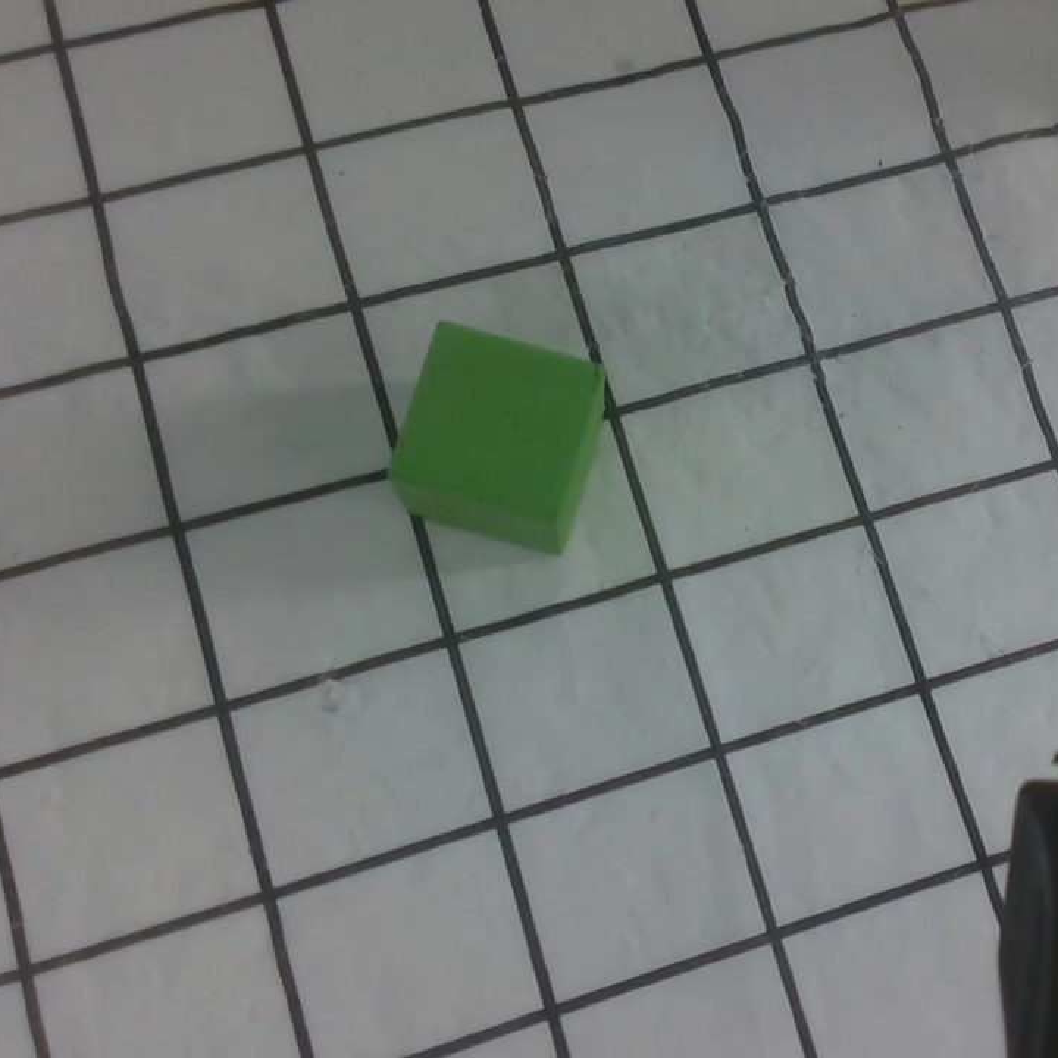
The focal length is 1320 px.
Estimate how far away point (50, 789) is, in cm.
27.2
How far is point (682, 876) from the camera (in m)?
0.281
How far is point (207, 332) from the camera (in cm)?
29.7
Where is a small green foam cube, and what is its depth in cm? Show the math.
Position in the image: (498, 435)
Endpoints: (472, 530), (524, 344)
Apparent size = sqrt((524 - 472)^2 + (530 - 344)^2) = 193 px
Real size ≈ 4.0 cm
Depth = focal length * real size / apparent size = 1320 * 4.0 / 193 = 27.4 cm
